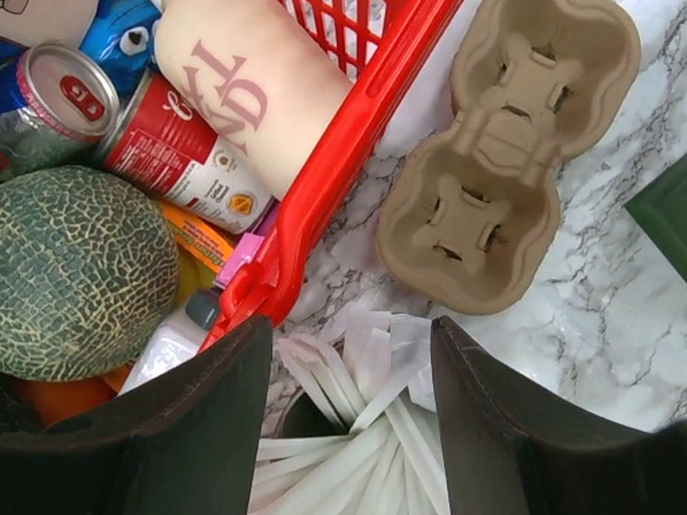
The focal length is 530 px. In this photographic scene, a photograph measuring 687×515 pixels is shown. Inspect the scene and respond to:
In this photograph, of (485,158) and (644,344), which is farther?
(644,344)

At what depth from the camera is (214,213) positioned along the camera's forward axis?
1.131 ft

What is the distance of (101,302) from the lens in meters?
0.265

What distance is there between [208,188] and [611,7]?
27.1cm

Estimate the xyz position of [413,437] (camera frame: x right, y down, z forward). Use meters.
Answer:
(0.037, 0.093, 0.270)

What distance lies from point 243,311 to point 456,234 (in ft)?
0.795

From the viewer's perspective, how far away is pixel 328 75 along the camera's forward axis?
11.00 inches

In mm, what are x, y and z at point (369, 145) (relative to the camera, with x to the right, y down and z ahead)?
(8, -35, 162)

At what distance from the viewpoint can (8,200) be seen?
263 mm

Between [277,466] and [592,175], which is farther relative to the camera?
[592,175]

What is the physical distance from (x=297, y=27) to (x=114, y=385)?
9.82 inches

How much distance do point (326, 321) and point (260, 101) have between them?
18.7 centimetres

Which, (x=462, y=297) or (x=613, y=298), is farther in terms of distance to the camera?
(x=613, y=298)

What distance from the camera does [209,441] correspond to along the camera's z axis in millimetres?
90

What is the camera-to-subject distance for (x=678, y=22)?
1.193 feet

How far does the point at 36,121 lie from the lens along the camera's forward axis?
26.8 cm

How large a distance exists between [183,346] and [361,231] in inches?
6.34

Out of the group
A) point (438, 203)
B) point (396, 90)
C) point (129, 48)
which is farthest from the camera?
point (438, 203)

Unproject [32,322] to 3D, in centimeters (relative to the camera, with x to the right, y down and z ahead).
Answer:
(-14.7, 3.1, 25.5)

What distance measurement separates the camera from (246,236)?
32.9 cm

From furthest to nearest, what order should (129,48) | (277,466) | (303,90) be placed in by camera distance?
(129,48) > (303,90) > (277,466)

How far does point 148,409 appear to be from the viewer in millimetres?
81

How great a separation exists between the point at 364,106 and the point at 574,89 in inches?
10.11
